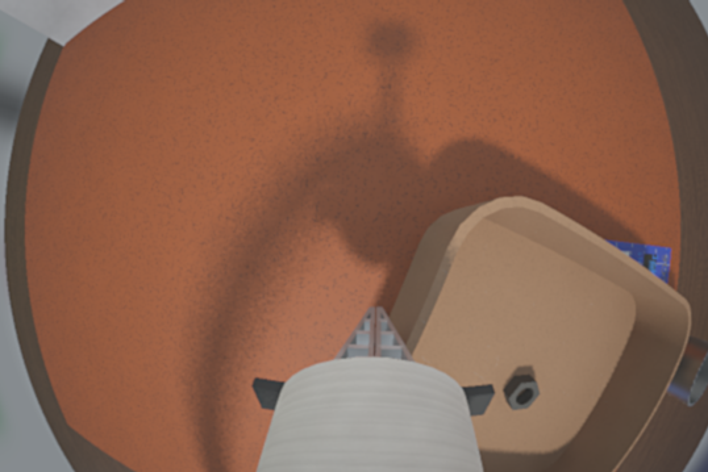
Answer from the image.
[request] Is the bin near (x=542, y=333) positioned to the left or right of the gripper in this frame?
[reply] right
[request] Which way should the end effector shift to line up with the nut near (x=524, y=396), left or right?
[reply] right
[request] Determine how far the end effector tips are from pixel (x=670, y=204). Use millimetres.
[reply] 426 mm
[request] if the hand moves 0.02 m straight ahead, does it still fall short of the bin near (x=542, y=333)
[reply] yes
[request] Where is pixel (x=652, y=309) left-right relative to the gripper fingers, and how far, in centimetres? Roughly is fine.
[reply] right: 32 cm
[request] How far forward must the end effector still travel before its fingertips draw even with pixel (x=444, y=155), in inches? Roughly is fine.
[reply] 4 in
